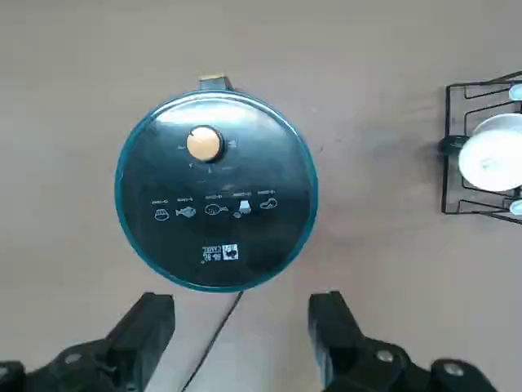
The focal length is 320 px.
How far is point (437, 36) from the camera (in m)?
0.532
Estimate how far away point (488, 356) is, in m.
0.617
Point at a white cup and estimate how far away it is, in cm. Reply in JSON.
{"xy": [492, 157], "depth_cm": 42.8}
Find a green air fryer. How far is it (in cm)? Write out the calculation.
Pixel: (216, 191)
Edge pixels: (143, 118), (288, 264)
Size in the image = sqrt((288 - 143)^2 + (264 - 118)^2) = 206 px
Real size: about 20.8 cm
Distance from the camera = focal length * real size / size in the image = 320 * 20.8 / 206 = 32.3 cm
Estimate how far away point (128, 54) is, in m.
0.552
